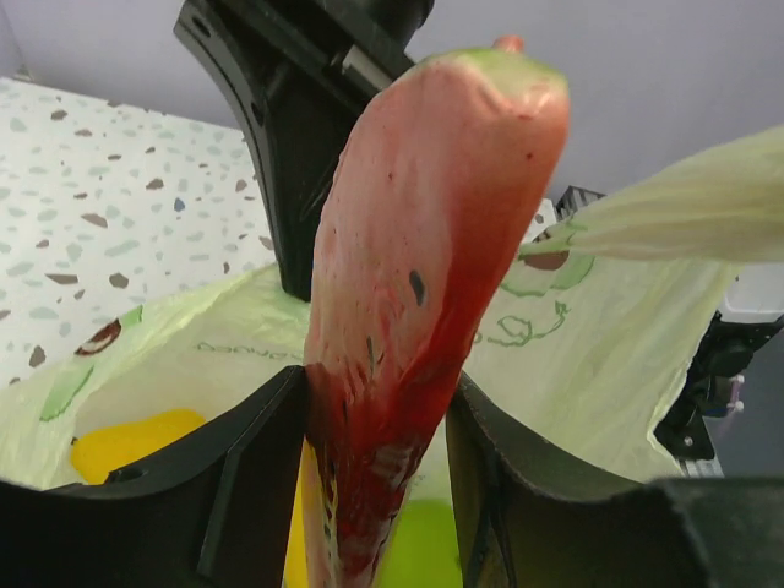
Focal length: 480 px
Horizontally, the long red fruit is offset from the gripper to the right.
